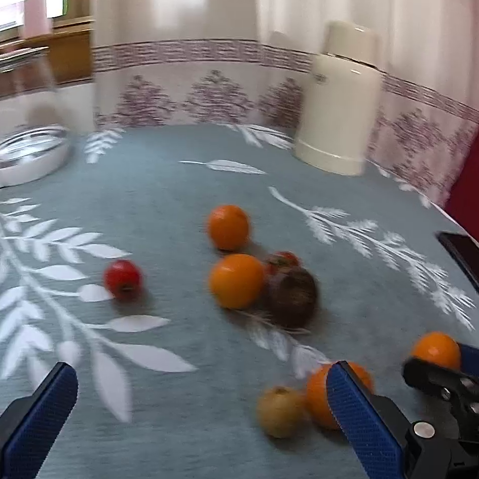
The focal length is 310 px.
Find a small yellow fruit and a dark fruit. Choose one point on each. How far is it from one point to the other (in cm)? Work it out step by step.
Small yellow fruit: pixel (279, 409), depth ≈ 14.6 cm
Dark fruit: pixel (293, 288), depth ≈ 20.6 cm
Offset in the image plane ≈ 6.5 cm
Depth offset = 20.6 − 14.6 = 6.0 cm
Straight-line distance = √(offset in the image plane² + depth offset²) = √(6.5² + 6.0²) = 8.8 cm
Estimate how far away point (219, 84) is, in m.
0.545
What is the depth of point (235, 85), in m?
0.544
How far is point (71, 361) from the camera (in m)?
0.183
